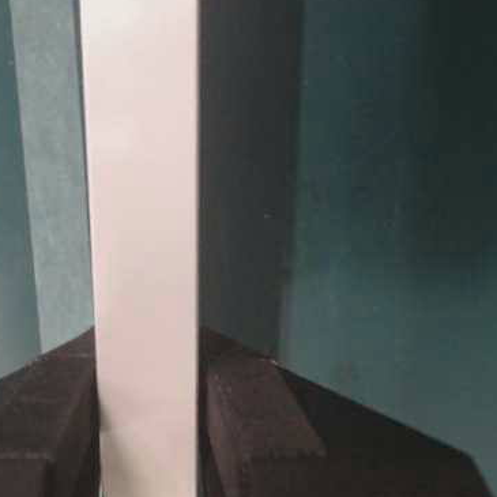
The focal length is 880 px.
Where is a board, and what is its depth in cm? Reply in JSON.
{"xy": [138, 172], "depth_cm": 11.5}
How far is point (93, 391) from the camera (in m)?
0.126
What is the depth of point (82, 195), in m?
0.151
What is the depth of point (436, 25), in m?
0.154
